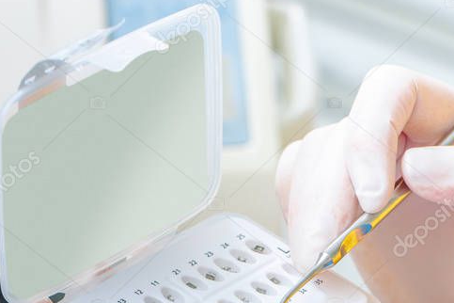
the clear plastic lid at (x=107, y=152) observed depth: 51.4 centimetres
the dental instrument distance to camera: 54.4 centimetres
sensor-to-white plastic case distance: 51.1 centimetres
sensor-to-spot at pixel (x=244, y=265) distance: 52.2 centimetres
